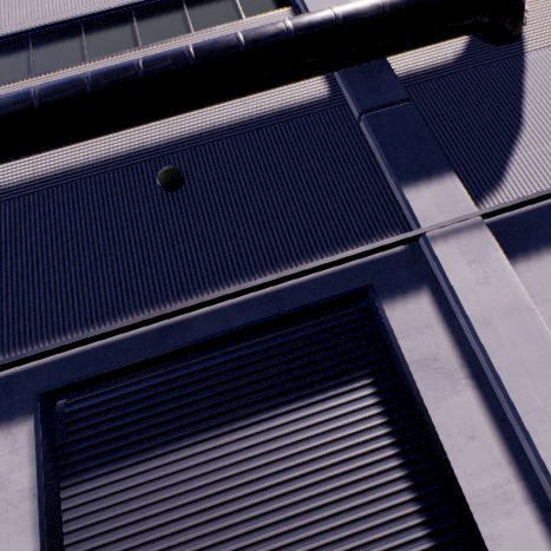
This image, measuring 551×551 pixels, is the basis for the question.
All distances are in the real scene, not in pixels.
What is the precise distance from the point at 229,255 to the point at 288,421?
8.67 ft

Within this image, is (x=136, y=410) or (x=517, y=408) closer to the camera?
(x=517, y=408)

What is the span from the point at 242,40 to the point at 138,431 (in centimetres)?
622

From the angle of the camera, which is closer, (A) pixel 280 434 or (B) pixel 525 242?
(A) pixel 280 434

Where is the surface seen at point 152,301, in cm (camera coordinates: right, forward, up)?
(-186, 584, -40)

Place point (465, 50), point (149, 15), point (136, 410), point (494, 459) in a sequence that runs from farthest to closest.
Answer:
1. point (149, 15)
2. point (465, 50)
3. point (136, 410)
4. point (494, 459)

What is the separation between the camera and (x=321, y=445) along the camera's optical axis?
5.10 meters

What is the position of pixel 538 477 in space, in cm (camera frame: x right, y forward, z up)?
(322, 445, -247)

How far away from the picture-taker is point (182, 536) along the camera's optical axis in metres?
4.86

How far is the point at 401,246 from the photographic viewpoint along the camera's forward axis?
5.80 m

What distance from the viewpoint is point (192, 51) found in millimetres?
6183

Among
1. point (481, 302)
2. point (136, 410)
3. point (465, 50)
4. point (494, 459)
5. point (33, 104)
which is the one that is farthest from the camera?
point (465, 50)

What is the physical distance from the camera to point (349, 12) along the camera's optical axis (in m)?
6.24

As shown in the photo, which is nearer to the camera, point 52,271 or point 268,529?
point 268,529

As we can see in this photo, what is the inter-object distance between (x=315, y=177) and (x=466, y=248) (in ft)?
8.77

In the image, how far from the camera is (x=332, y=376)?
5.43 m

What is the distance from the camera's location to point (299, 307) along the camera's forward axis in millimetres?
5532

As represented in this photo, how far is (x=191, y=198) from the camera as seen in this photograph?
6.50 m

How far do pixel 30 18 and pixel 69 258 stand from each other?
6.41m

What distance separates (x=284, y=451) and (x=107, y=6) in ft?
32.6

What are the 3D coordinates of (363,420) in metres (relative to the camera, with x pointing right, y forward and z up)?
(1.24, 5.16, -2.02)

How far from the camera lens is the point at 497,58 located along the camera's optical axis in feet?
23.3

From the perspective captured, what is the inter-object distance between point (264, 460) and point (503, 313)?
12.6 ft
